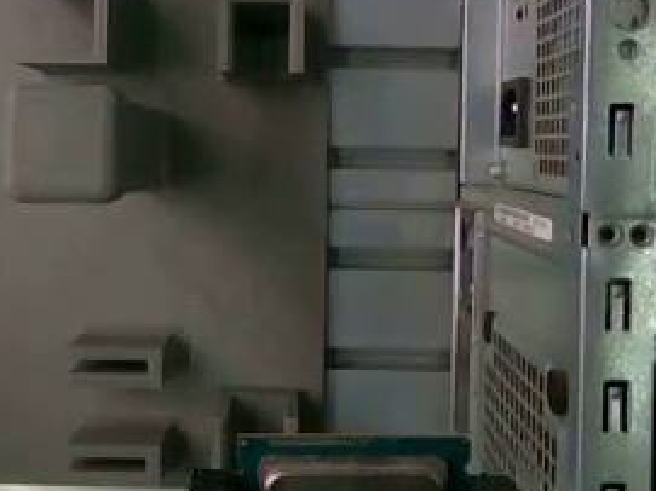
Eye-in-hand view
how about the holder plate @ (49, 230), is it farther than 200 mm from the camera yes
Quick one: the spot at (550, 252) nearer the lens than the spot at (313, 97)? yes
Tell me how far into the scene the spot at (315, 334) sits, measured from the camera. 381 mm
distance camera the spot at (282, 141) 374 mm
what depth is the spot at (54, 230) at 374 mm
